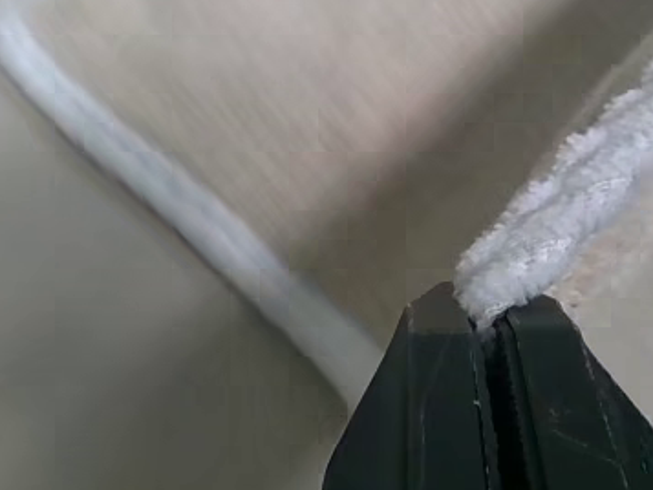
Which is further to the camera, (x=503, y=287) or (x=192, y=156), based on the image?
(x=192, y=156)

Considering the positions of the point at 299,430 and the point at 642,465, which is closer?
the point at 642,465

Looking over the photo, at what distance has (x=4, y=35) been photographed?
19.7 cm

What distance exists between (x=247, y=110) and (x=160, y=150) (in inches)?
0.92

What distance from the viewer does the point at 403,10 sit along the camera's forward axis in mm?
194

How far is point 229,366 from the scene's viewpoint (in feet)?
0.521

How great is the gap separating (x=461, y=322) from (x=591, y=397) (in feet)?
0.056

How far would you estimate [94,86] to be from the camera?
0.620 ft

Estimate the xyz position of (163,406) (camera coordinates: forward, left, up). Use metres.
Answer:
(0.156, 0.034, -0.034)

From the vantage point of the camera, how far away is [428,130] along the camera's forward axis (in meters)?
0.180

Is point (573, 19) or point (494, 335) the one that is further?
point (573, 19)

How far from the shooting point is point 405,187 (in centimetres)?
17.4

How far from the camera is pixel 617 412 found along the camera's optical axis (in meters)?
0.067

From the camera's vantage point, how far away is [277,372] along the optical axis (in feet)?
0.519

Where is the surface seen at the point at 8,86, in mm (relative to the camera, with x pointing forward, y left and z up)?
(190, 80, 40)

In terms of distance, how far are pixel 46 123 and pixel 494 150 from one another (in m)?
0.111

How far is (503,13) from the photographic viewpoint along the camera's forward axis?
19.3 centimetres

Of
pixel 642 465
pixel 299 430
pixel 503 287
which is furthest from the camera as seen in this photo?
pixel 299 430

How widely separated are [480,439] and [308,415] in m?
0.093

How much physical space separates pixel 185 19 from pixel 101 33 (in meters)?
0.022

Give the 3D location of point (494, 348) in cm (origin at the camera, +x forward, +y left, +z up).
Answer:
(7.9, -1.9, -1.2)

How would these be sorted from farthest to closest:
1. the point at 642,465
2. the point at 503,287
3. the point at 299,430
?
the point at 299,430, the point at 503,287, the point at 642,465

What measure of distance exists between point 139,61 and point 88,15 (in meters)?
0.022
